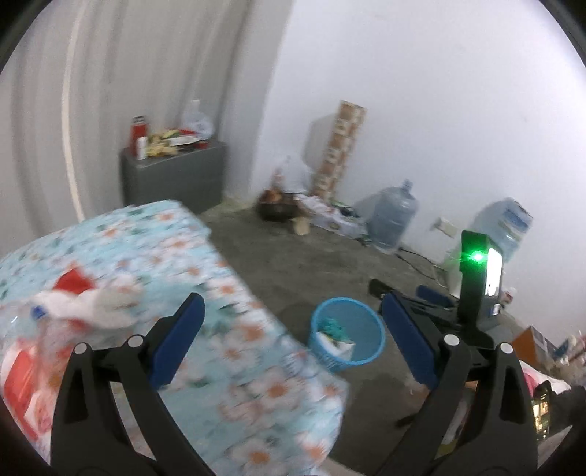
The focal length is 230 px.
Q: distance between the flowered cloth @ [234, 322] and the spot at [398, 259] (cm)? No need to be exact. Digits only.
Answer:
132
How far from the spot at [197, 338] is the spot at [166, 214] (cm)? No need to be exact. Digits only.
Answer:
31
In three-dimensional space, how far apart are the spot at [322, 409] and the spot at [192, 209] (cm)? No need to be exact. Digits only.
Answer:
117
